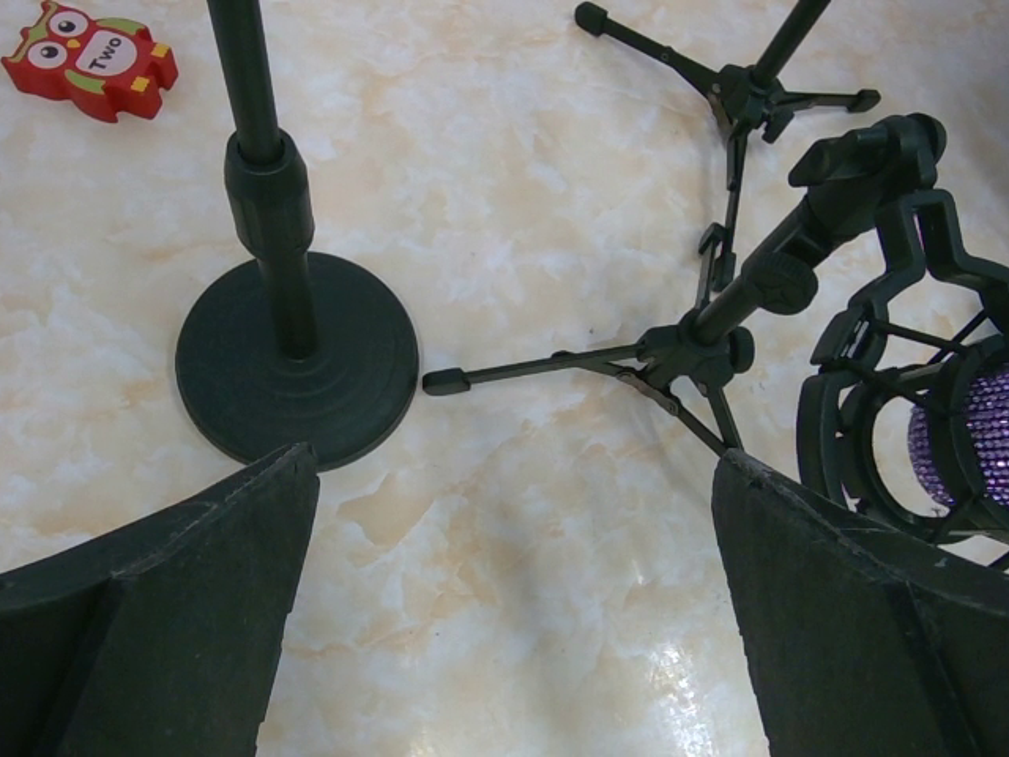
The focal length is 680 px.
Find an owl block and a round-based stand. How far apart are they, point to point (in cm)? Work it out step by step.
Owl block: at (90, 62), depth ≈ 34.5 cm
Round-based stand: at (267, 401), depth ≈ 30.0 cm
Gap across the image ≈ 20.3 cm
Depth gap = 34.5 - 30.0 = 4.5 cm
Straight-line distance = sqrt(gap across the image^2 + depth gap^2) = sqrt(20.3^2 + 4.5^2) = 20.8 cm
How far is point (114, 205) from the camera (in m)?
0.339
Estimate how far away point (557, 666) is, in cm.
29.9
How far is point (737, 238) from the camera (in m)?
0.408
